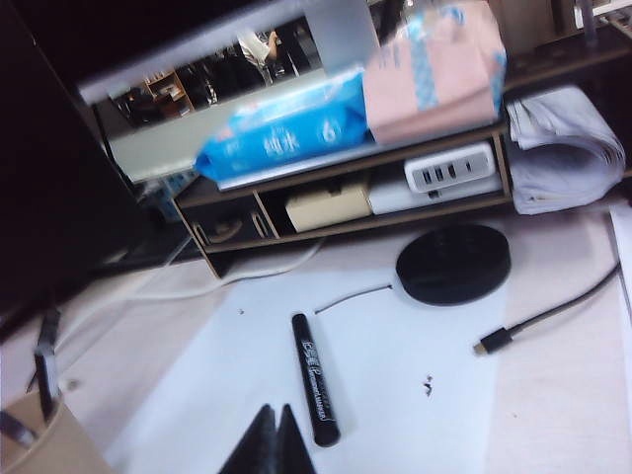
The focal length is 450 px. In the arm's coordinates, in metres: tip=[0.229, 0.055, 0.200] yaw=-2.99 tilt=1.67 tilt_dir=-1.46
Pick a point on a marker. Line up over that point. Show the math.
Marker: pixel (315, 378)
Going straight down, the gripper lands: below the picture
Gap right in the picture ≈ -0.061 m
Gap up in the picture ≈ 0.192 m
Picture right, in the arm's axes = (cos(yaw), sin(yaw)) = (cos(-2.99), sin(-2.99)) = (-0.989, -0.151)
Picture up, in the arm's axes = (-sin(yaw), cos(yaw)) = (0.151, -0.989)
Move = gap right × picture right + gap up × picture up = -0.061 × (-0.989, -0.151) + 0.192 × (0.151, -0.989) = (0.089, -0.181) m
New position = tip + move = (0.229, 0.055) + (0.089, -0.181) = (0.318, -0.126) m
Distance to move = √(0.089² + (-0.181)²) = 0.202 m
Already lined up (within 0.02 m)? 0.202 ≥ 0.02, so no
